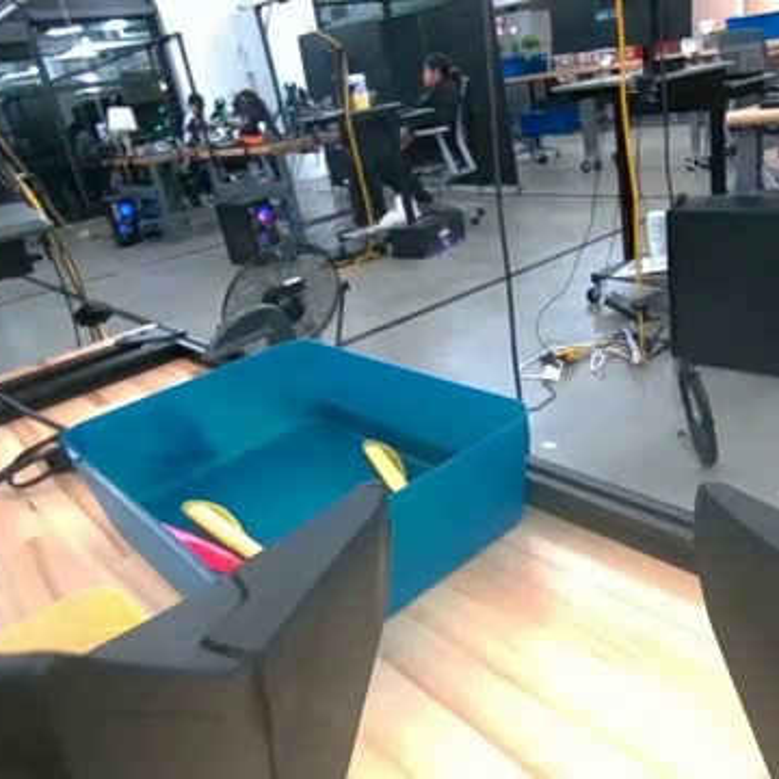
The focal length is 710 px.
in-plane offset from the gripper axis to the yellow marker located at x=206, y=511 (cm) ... 17.9 to the left and 16.2 down
